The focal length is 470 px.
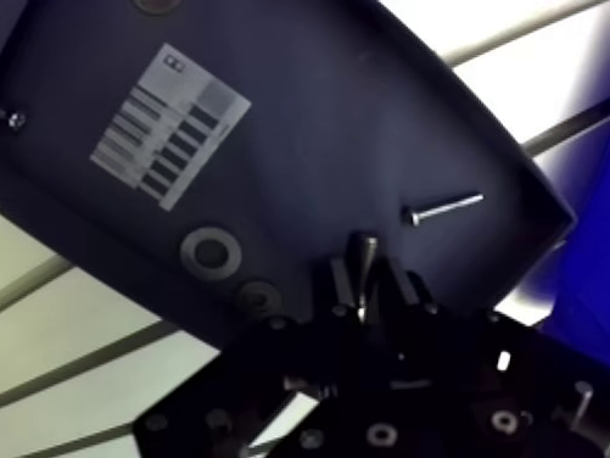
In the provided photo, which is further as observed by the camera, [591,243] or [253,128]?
[591,243]

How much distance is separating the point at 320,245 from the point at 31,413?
19.6 centimetres

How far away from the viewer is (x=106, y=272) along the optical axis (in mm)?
151

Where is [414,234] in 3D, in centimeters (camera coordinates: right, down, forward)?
(4.3, 0.2, 18.1)

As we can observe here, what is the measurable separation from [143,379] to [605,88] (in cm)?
25.4

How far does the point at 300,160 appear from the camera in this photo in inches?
6.43

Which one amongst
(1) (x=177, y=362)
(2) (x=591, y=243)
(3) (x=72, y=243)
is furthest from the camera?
(1) (x=177, y=362)

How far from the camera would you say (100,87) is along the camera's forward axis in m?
0.143

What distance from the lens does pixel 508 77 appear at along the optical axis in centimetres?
16.2

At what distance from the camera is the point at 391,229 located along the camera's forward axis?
7.05 inches

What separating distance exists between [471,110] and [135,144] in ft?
0.382

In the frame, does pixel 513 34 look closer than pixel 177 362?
Yes

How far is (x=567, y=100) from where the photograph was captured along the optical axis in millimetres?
167

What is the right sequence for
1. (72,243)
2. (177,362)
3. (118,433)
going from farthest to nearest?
(118,433) > (177,362) > (72,243)

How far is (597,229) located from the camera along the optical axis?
178 mm

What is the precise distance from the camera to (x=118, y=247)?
6.47 inches

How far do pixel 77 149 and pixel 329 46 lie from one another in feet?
0.312

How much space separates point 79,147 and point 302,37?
0.285 feet

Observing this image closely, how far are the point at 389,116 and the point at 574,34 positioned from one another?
0.090 m

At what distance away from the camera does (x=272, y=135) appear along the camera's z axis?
0.520ft

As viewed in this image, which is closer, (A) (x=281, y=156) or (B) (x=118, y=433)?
(A) (x=281, y=156)

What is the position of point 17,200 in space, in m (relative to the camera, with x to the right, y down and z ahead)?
(-0.100, -0.010, 0.141)

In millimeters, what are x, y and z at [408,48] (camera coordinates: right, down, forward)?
(33, -57, 138)
